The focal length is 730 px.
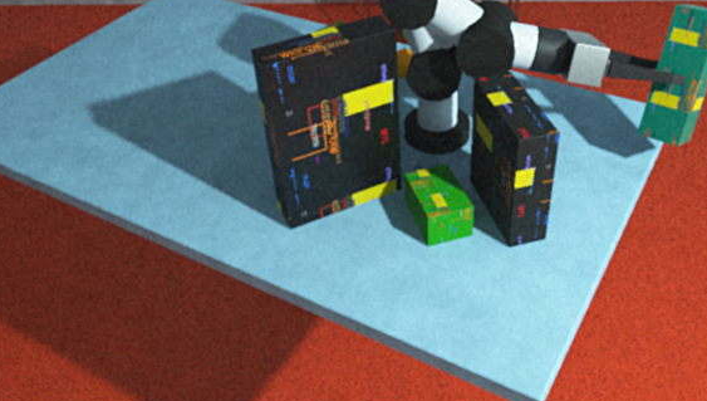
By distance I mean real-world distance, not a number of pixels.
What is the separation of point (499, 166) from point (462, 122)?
24.3cm

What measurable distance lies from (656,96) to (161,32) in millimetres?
1106

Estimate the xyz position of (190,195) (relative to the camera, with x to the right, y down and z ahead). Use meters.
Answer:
(-0.274, -0.009, 1.241)

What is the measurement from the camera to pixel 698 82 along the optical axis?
1085 mm

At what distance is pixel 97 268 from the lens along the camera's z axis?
7.640 feet

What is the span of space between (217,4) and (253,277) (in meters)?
0.929

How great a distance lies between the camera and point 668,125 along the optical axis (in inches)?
44.37

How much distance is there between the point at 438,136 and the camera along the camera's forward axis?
4.139 feet

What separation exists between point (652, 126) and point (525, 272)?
329 mm

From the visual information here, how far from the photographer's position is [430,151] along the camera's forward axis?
1.273 metres

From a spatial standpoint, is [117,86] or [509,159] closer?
[509,159]

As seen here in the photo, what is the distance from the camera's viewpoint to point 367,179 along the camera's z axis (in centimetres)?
116.7

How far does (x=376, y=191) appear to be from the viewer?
119.2 centimetres

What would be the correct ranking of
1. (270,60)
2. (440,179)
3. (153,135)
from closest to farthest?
(270,60)
(440,179)
(153,135)

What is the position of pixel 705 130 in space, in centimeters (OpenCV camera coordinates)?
(130.5, -26.0, 265.0)

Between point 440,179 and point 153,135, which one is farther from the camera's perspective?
point 153,135

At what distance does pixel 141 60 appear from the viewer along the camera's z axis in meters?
1.598
